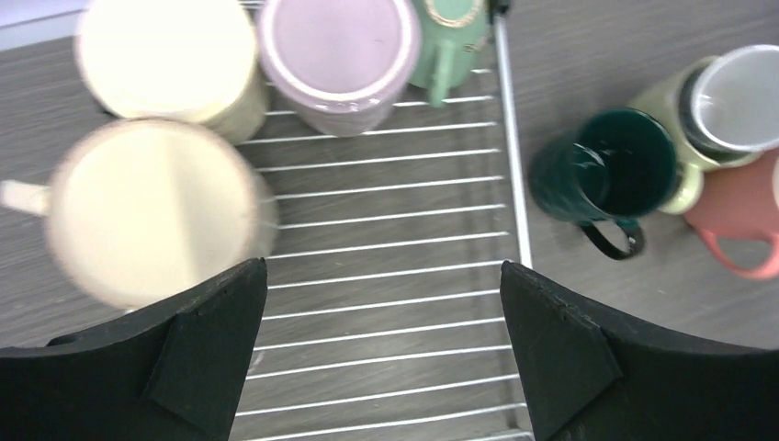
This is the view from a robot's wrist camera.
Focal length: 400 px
Sweeping the pale green mug @ (453, 18) closer to the cream mug @ (155, 202): fingers go on which side of the pale green mug @ (453, 18), left or right, in the camera view? right
Asked which side of the mauve cup @ (339, 45) the cream mug @ (155, 202) is on, which answer would be the truth, left or right? left
